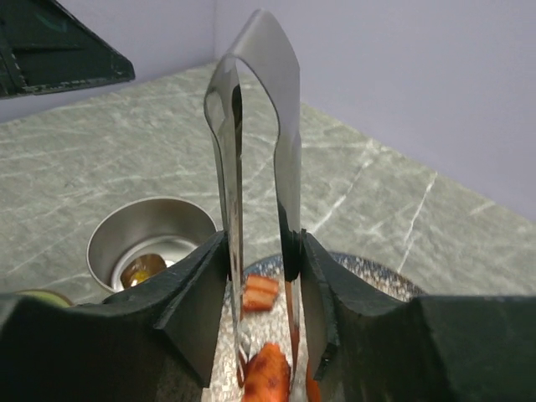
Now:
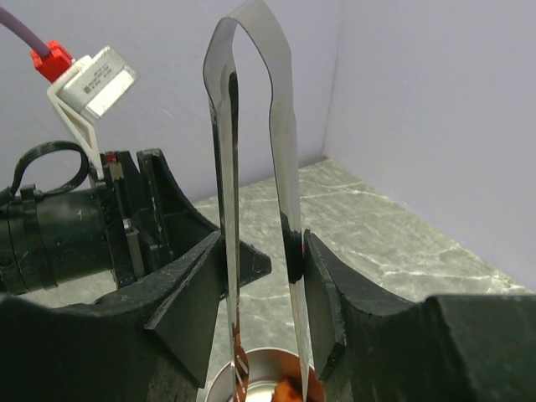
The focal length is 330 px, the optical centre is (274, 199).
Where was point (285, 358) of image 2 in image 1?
[173, 207]
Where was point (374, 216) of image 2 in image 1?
[265, 105]
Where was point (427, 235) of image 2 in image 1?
[313, 117]
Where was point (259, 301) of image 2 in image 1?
[150, 180]
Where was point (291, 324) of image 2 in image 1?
[185, 194]
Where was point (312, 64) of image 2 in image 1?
out of view
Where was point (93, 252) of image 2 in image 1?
moved
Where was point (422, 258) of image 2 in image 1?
[308, 134]
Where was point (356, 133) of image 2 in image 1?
[243, 27]
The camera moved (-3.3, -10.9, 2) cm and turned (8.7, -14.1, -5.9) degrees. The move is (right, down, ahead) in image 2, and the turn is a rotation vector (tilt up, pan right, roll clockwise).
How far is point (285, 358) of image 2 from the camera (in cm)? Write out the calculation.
In image 1: (173, 207)
Lens distortion: small
Corrected for the turn = (173, 207) rotated by (-8.7, 14.1, 5.9) degrees = (254, 250)
Shift in y = 250 − 358 = -108 px
Pixels from centre = 250 − 199 = 51 px
Depth = (focal length × move down − pixels from centre × move ahead) ÷ shift = (330 × (-10.9) − 51 × 2) ÷ (-108) = (-3597 − 102) ÷ (-108) = -3699 ÷ (-108) = 34.2 cm
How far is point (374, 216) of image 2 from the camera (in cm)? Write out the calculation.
In image 1: (265, 105)
Lens distortion: small
Corrected for the turn = (265, 105) rotated by (-8.7, 14.1, 5.9) degrees = (354, 159)
Shift in y = 159 − 216 = -57 px
Pixels from centre = 159 − 199 = -40 px
Depth = (focal length × move down − pixels from centre × move ahead) ÷ shift = (330 × (-10.9) − (-40) × 2) ÷ (-57) = (-3597 − (-80)) ÷ (-57) = -3517 ÷ (-57) = 61.7 cm
